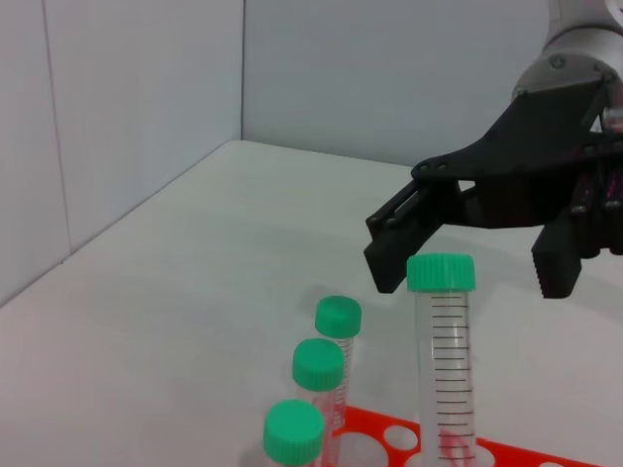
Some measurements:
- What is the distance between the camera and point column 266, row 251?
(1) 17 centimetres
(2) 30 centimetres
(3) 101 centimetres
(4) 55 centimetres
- (4)
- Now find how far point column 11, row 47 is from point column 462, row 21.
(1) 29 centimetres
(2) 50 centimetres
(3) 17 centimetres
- (2)
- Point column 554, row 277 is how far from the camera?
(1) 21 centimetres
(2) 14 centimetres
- (1)
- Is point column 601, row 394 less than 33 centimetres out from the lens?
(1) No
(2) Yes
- (1)
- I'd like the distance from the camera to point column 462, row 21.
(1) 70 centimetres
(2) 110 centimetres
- (1)
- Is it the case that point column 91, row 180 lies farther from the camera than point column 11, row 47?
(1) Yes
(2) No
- (1)
